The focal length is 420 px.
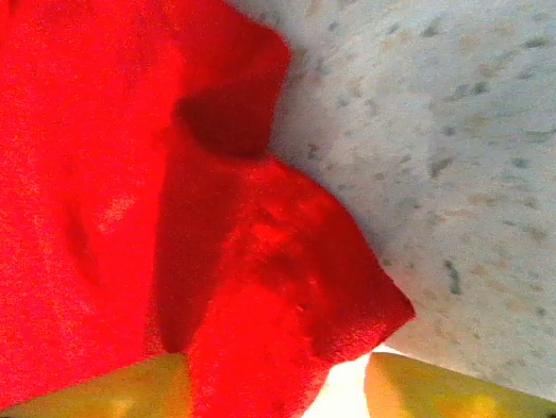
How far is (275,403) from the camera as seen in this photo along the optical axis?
0.351 feet

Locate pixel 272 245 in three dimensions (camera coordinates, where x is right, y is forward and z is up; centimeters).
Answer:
(-0.1, 9.7, -0.8)

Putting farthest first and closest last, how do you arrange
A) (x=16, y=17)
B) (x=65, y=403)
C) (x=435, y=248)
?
(x=16, y=17) > (x=435, y=248) > (x=65, y=403)

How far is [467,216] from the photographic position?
8.4cm

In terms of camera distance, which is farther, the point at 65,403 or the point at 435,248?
the point at 435,248

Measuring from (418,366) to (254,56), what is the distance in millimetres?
71

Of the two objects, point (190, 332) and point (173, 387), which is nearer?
point (173, 387)

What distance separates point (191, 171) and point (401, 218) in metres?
0.048

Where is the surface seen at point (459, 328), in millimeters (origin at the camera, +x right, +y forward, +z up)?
(40, 90, -26)

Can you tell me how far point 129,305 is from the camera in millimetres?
122

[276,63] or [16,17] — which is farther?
[16,17]

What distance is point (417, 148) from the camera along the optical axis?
0.276 ft

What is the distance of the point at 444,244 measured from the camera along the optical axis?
3.42 inches

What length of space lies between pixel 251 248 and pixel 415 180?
4.0 centimetres

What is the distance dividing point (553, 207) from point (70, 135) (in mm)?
116

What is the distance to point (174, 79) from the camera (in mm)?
96

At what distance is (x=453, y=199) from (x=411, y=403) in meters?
0.040

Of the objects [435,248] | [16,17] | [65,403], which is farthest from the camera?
[16,17]

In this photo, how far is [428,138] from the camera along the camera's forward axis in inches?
3.26

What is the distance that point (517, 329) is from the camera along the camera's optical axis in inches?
3.38

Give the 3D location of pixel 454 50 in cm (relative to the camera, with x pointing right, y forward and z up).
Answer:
(3.2, 7.7, 2.9)

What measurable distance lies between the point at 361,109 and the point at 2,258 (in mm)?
137

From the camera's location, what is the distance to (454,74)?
78 mm
